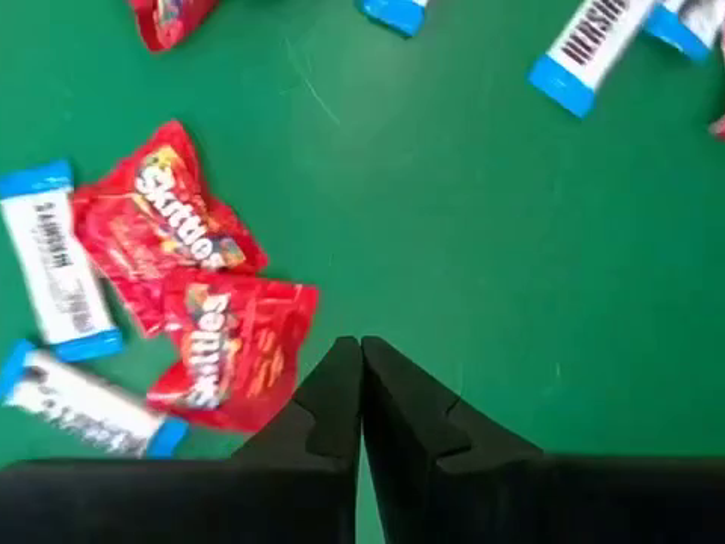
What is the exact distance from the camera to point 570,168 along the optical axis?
26.1 centimetres

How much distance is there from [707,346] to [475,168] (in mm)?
166

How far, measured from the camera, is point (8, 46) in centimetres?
21.3

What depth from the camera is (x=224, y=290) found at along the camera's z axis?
233 millimetres

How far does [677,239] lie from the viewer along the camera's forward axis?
27.4cm

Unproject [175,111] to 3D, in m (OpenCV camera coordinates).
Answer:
(-0.090, -0.077, 0.228)

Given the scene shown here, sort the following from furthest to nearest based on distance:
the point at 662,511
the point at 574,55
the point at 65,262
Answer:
the point at 574,55 > the point at 65,262 > the point at 662,511

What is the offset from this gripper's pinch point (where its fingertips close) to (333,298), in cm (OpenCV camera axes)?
(-1.6, -0.6, 14.1)

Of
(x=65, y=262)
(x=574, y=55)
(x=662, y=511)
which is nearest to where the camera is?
(x=662, y=511)

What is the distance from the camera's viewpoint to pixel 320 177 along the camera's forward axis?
0.24 m

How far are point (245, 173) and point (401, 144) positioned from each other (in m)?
0.08

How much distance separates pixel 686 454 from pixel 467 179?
20.3 cm

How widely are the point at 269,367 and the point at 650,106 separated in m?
0.23

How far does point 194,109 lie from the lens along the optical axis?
0.23 m

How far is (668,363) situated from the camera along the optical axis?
0.928 ft

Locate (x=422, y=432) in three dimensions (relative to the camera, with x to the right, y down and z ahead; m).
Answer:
(0.008, 0.021, 0.065)

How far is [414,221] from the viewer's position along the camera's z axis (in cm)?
25.2

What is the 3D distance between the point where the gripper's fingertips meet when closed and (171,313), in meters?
0.15

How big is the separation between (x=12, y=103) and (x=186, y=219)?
0.327ft

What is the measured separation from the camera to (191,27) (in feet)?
0.71

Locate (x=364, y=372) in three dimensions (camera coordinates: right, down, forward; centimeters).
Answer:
(0.0, 1.8, 8.8)

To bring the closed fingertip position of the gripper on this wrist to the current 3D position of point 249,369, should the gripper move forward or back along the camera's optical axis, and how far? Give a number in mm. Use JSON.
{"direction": "forward", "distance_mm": 129}

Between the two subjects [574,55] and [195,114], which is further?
[574,55]

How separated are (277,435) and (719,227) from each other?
0.976 ft

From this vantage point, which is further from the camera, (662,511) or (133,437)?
(133,437)

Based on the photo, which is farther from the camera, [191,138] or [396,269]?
[396,269]

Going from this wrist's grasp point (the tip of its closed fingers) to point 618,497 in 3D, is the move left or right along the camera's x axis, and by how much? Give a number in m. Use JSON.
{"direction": "right", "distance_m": 0.019}
